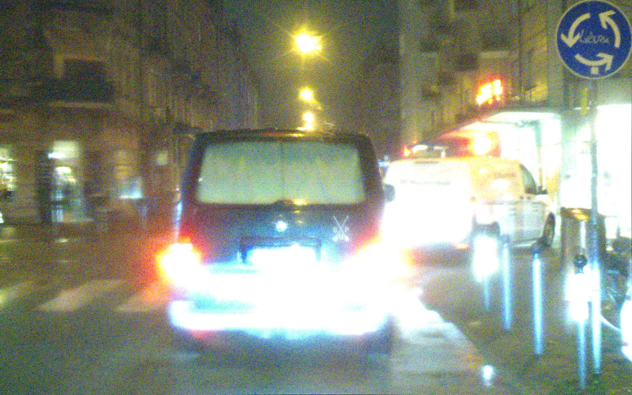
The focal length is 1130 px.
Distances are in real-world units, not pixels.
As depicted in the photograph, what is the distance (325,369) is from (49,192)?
3419cm

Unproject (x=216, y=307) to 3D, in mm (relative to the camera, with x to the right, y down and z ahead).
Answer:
(-751, 867, 8655)

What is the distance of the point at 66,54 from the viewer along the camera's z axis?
4200 centimetres

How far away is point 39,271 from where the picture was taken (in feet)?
61.5

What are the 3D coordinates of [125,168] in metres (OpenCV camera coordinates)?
(-7.80, -1.05, 46.84)

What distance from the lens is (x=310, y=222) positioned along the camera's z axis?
28.5 ft

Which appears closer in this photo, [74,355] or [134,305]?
[74,355]

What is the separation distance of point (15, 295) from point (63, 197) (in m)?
28.1

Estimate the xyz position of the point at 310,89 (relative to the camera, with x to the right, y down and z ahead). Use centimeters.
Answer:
(-2, -80, 869)

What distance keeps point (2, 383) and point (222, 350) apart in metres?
1.66

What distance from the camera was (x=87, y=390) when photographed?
8.25 metres

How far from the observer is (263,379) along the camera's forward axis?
873 centimetres

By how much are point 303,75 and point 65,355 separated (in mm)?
3304

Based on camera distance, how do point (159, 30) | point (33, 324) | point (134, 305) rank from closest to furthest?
1. point (33, 324)
2. point (134, 305)
3. point (159, 30)

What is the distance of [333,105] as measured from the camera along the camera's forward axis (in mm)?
8909

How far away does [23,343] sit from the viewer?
34.1 ft

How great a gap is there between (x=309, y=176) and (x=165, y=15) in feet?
172

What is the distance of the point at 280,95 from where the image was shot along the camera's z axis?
8746mm

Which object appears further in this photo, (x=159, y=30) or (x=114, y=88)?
(x=159, y=30)

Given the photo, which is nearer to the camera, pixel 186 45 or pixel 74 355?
pixel 74 355

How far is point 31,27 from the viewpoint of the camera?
4203 centimetres

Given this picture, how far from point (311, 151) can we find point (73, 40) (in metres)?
35.0

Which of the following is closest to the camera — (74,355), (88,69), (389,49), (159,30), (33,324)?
(389,49)
